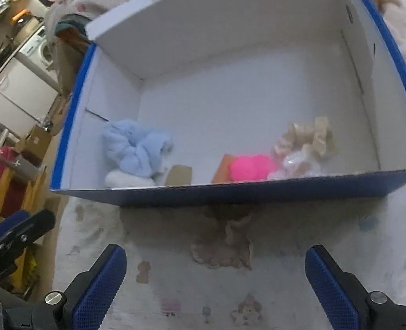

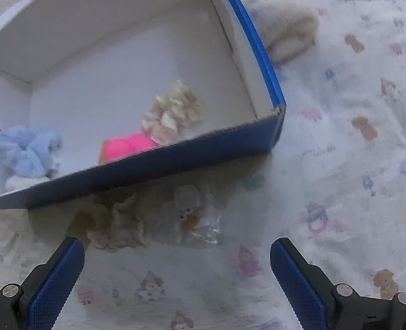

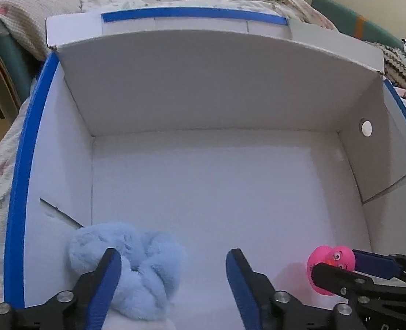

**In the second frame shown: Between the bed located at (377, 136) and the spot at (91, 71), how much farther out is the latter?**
about 3.9 inches

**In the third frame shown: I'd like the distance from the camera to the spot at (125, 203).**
about 8.0 inches

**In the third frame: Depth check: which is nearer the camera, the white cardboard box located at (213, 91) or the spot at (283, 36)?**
the white cardboard box located at (213, 91)

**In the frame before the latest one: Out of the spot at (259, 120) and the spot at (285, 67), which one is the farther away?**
the spot at (285, 67)

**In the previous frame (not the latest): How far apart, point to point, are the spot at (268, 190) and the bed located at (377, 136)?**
about 4.9 inches

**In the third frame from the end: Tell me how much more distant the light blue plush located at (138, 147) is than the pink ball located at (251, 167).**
about 2.7 inches

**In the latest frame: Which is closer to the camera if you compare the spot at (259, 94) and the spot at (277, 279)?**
the spot at (277, 279)

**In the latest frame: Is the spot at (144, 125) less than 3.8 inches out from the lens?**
no

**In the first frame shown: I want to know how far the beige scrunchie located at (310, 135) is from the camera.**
about 8.4 inches

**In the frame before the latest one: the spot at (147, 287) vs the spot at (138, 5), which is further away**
the spot at (138, 5)

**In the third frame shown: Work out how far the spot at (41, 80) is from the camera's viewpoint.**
about 4.4 inches

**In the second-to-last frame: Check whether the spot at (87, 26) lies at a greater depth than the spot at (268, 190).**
yes

